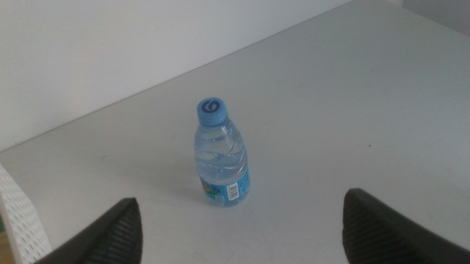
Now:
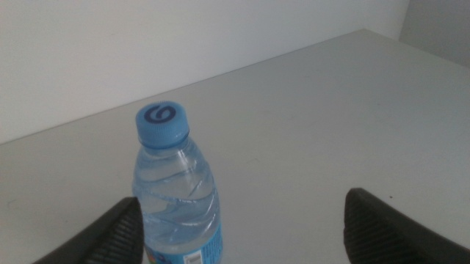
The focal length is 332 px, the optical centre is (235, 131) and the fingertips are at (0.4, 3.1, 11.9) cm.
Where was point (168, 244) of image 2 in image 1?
[217, 179]
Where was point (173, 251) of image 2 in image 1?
[220, 183]
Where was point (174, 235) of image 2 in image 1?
[220, 174]
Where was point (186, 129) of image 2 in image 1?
[226, 114]
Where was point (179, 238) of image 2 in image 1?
[223, 176]
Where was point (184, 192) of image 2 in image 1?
[225, 149]
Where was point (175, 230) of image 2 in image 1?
[221, 171]
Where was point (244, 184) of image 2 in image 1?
[265, 139]
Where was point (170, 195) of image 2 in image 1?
[217, 151]
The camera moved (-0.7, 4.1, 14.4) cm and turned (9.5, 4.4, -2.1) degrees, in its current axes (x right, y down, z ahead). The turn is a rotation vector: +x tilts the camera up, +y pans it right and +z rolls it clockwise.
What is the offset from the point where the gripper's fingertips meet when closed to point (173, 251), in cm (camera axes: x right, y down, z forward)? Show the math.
In image 1: (220, 183)
Lens distortion: small
Corrected for the turn = (220, 183) rotated by (-9.5, -4.4, 2.1) degrees = (190, 241)
Shift in x = 190 − 173 = 17 px
Pixels from centre = 190 − 235 = -45 px
Depth = (focal length × move right − pixels from centre × move ahead) / shift = (332 × (-0.7) − (-45) × 14.4) / 17 = (-232.4 − (-648)) / 17 = 415.6 / 17 = 24.4 cm
Right of the camera = (x − centre x) × depth / focal length = (173 − 235) × 24.4 / 332 = -4.6 cm
Down from the camera = (y − centre y) × depth / focal length = (251 − 131) × 24.4 / 332 = 8.8 cm
Offset = (right, down, depth) − fingertips = (-4.6, 8.8, 24.4) − (0.4, 3.1, 11.9) = (-5.0, 5.7, 12.5) cm
Between the fingers? no
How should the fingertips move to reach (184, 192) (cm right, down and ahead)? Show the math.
In image 1: (225, 149)
Lens distortion: small
Corrected for the turn = (225, 149) rotated by (-9.5, -4.4, 2.1) degrees = (197, 205)
Shift in x = 197 − 184 = 13 px
Pixels from centre = 197 − 235 = -38 px
Depth = (focal length × move right − pixels from centre × move ahead) / shift = (332 × (-0.7) − (-38) × 14.4) / 13 = (-232.4 − (-547.2)) / 13 = 314.8 / 13 = 24.2 cm
Right of the camera = (x − centre x) × depth / focal length = (184 − 235) × 24.2 / 332 = -3.7 cm
Down from the camera = (y − centre y) × depth / focal length = (192 − 131) × 24.2 / 332 = 4.4 cm
Offset = (right, down, depth) − fingertips = (-3.7, 4.4, 24.2) − (0.4, 3.1, 11.9) = (-4.1, 1.3, 12.3) cm
Between the fingers? no
